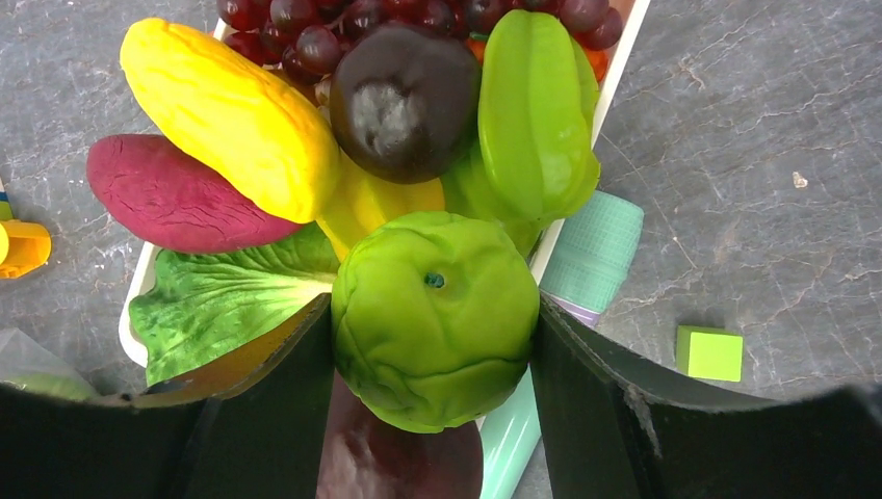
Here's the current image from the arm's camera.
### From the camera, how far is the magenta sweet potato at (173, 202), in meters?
roughly 0.199 meters

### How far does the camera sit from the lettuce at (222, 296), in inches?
roughly 8.6 inches

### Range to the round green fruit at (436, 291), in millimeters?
roughly 116 millimeters

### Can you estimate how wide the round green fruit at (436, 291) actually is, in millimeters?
roughly 55 millimeters

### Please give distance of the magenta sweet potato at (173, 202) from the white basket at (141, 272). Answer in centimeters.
roughly 8.0 centimeters

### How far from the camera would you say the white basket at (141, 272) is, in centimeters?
roughly 25.2 centimeters

